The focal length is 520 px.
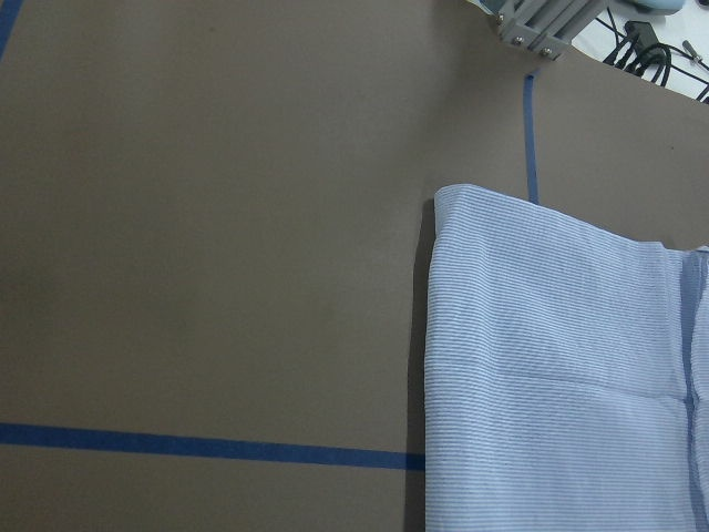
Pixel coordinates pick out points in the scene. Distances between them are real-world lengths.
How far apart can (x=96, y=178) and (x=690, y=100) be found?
62.2 cm

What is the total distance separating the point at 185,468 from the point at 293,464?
0.062m

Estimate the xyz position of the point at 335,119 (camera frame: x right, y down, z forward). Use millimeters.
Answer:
(-15, -115, 397)

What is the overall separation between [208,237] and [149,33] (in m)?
0.156

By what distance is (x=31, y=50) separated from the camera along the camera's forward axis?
1.072ft

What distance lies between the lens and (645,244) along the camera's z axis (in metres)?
0.475

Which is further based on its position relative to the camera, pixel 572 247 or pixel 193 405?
pixel 572 247

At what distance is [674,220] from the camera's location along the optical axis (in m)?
0.509

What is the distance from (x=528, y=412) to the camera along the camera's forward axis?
0.376 m

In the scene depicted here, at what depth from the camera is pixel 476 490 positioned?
0.333m

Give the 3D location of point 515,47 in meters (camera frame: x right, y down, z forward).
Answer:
(0.156, -0.215, 0.499)

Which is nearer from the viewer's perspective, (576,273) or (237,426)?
(237,426)

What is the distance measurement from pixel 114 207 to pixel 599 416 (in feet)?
1.243

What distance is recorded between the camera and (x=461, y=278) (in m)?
0.381

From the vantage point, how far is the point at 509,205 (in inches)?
16.61

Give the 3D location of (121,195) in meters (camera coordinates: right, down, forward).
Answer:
(-0.145, -0.046, 0.320)

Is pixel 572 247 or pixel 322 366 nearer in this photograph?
pixel 322 366

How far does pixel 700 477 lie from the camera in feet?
1.357

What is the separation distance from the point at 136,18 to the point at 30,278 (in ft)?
0.649

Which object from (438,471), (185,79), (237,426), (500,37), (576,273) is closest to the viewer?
(237,426)

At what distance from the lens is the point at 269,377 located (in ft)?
1.048

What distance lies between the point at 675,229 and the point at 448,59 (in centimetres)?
27.8

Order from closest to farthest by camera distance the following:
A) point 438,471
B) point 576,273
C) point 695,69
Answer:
point 438,471
point 576,273
point 695,69
